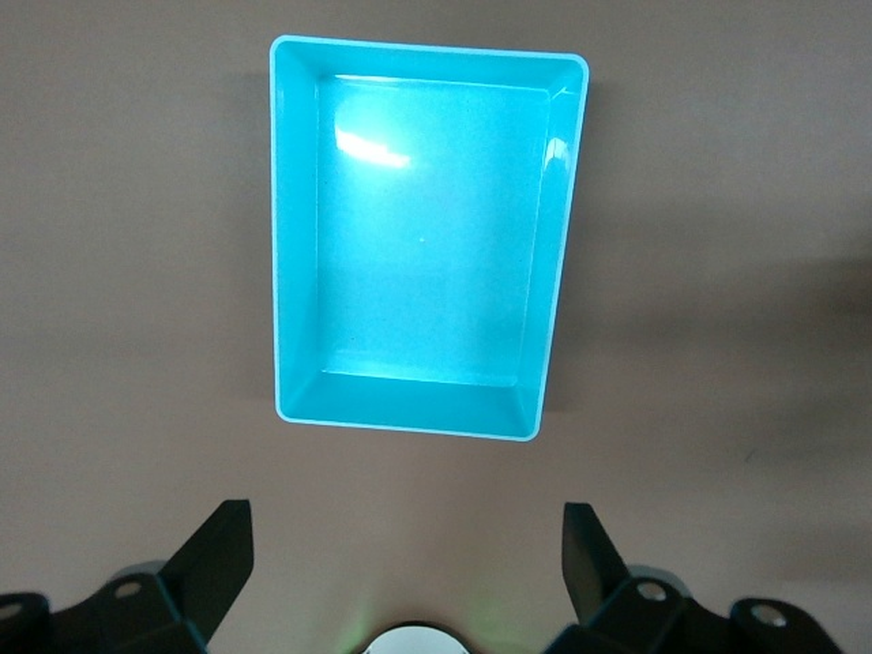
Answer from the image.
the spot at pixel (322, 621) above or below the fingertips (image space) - below
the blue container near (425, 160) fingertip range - 42cm
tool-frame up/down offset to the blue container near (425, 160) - up: 20cm
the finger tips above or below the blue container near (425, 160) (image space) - below
